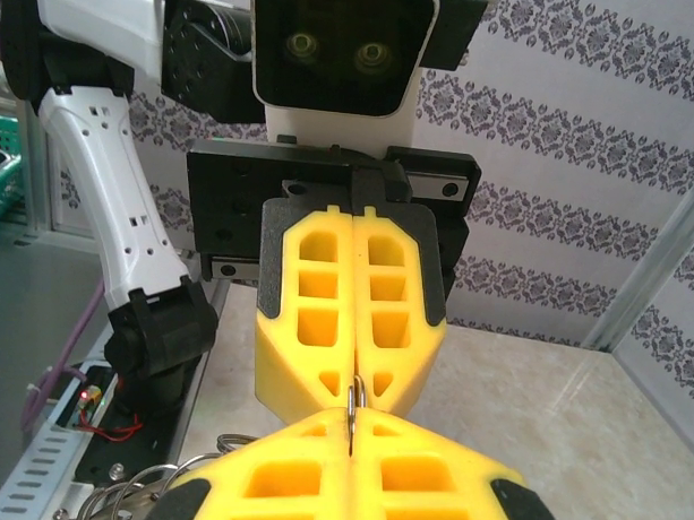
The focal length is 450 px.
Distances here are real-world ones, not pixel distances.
Query: The spot at (195, 419) from the spot at (667, 184), distance?
Result: Approximately 79.3 cm.
Query: Does the spot at (39, 59) lie farther from the camera than the spot at (600, 166)? Write 1 for yes and 0 for no.
Result: 0
Query: What's the as-the-crow-flies distance from the spot at (143, 46) to the spot at (565, 17)?
Result: It comes to 55.8 cm.
Query: What distance is the spot at (565, 17) from the camera at?
Result: Maybe 59.0 cm.
Query: If you measured from the camera, would the spot at (667, 184) or the spot at (27, 318) be closer?
Result: The spot at (27, 318) is in front.
Query: I'd like to know the distance between the spot at (39, 59) and the spot at (27, 318).
Result: Just about 30.8 cm.
